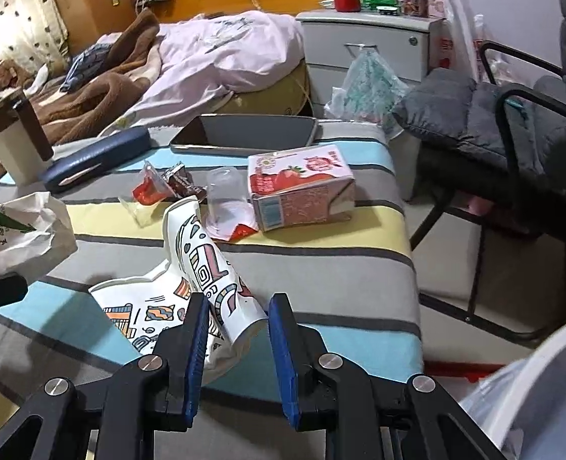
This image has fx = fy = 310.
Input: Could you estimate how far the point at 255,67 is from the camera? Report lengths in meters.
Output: 0.778 m or so.
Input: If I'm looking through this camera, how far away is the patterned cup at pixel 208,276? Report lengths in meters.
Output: Its depth is about 0.123 m.
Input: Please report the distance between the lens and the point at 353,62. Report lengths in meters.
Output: Maybe 0.735 m.
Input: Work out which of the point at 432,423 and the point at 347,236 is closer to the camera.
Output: The point at 432,423 sits closer.
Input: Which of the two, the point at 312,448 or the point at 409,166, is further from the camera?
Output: The point at 409,166 is the farther one.
